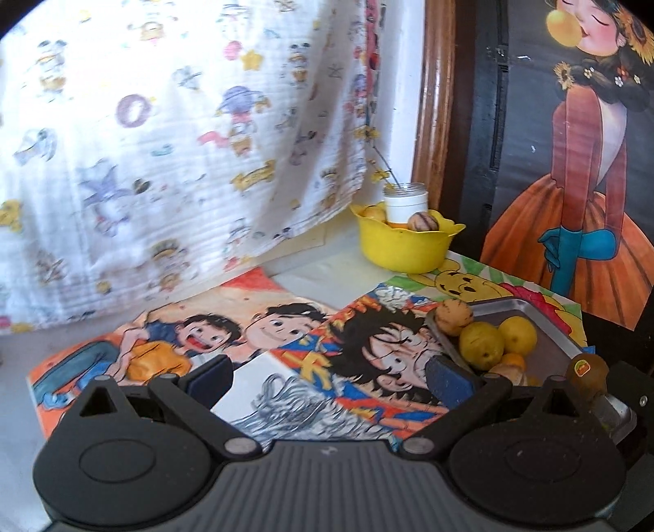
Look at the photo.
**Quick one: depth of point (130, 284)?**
Maybe 0.267 meters.

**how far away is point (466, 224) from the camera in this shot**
0.825 meters, roughly.

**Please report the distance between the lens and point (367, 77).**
I'd estimate 0.504 meters.

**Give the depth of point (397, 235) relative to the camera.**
The camera is 0.492 meters from point (397, 235).

